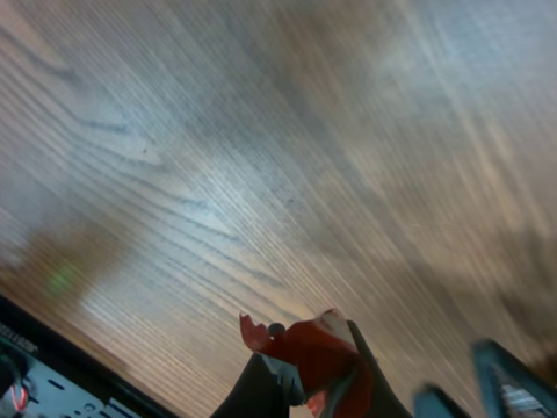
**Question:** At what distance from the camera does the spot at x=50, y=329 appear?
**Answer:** 336 mm

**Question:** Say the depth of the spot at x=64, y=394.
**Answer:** 340 mm

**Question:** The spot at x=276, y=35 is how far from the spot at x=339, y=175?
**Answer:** 82 mm

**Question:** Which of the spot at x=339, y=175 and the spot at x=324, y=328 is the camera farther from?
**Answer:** The spot at x=339, y=175

